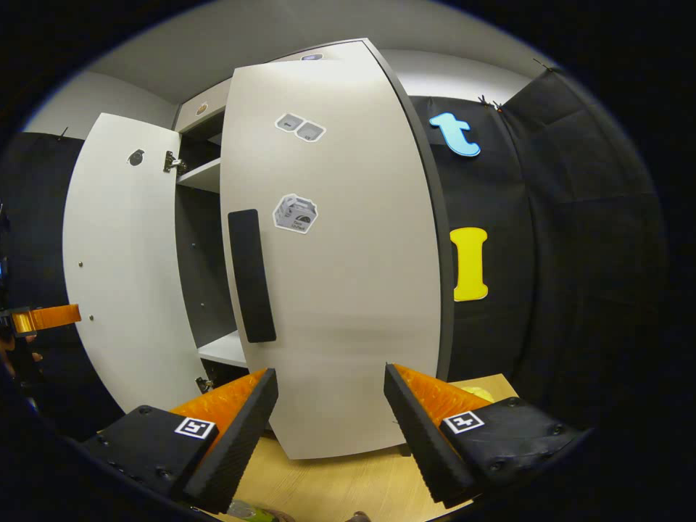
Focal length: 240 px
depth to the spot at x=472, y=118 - 80.9 centimeters.
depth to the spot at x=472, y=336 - 83.0 centimeters.
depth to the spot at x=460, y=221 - 83.4 centimeters.
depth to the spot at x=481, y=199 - 81.1 centimeters.
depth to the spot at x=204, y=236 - 47.3 centimeters.
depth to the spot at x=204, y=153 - 47.1 centimeters.
